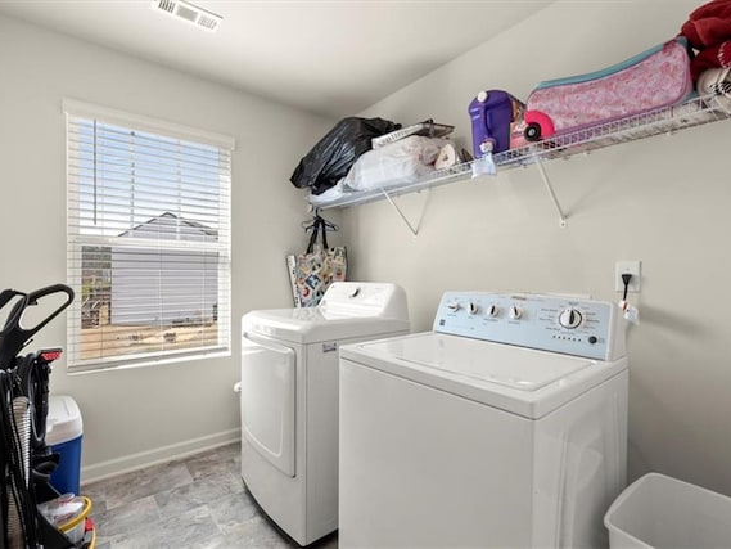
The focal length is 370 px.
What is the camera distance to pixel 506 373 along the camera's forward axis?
101 centimetres

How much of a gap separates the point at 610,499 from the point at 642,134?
125 centimetres

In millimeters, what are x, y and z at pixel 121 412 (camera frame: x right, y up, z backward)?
(-1429, -803, -2104)

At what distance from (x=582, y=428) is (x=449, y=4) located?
6.03 ft

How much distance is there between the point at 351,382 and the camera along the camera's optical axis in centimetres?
125

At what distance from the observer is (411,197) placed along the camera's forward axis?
2.39m

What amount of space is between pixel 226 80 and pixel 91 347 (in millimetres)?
1841

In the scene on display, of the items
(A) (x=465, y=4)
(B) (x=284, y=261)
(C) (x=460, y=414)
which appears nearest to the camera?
(C) (x=460, y=414)

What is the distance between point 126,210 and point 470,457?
7.31 feet

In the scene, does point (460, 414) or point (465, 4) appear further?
point (465, 4)

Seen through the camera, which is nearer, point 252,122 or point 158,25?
point 158,25

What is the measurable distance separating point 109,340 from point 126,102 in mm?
1391

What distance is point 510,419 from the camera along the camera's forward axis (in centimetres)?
83

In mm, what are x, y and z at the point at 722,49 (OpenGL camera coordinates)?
(999, 630, -1059)

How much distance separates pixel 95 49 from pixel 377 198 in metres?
1.84

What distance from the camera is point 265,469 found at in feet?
5.70

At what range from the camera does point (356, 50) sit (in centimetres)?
209

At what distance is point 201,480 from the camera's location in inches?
81.3

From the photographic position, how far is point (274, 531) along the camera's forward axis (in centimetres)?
169

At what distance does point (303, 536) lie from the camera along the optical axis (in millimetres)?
1545

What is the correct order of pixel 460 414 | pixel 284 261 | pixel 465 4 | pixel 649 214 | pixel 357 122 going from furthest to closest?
pixel 284 261 > pixel 357 122 > pixel 465 4 > pixel 649 214 > pixel 460 414

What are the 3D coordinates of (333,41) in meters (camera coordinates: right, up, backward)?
(-0.18, 1.27, -2.00)

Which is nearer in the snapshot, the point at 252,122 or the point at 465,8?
the point at 465,8
